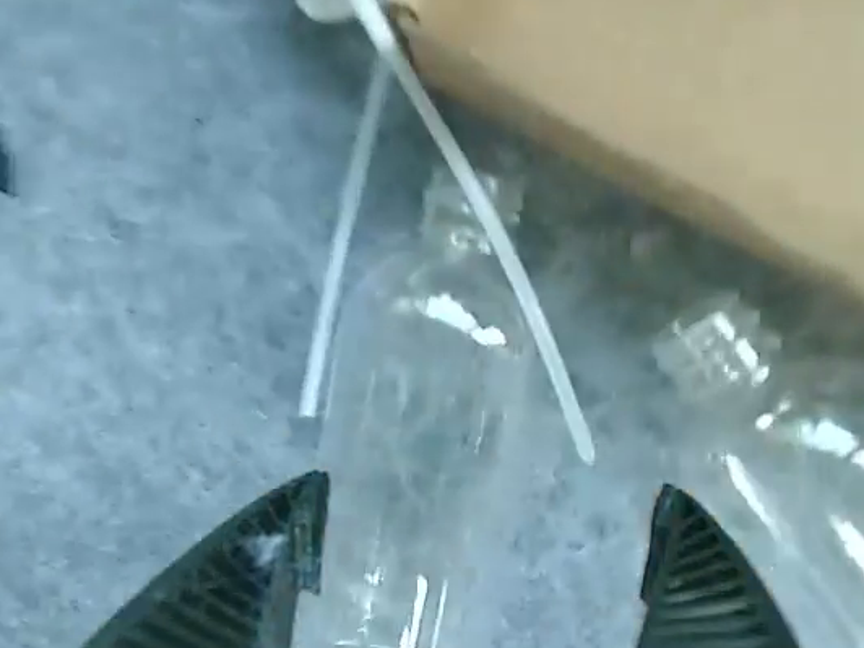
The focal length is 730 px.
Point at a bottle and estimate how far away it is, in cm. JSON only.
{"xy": [427, 395], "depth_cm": 16.4}
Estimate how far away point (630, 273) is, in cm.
15.3
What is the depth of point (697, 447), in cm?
15.5
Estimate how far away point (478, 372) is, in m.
0.16
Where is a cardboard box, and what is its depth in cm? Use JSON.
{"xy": [734, 95], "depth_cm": 14.5}
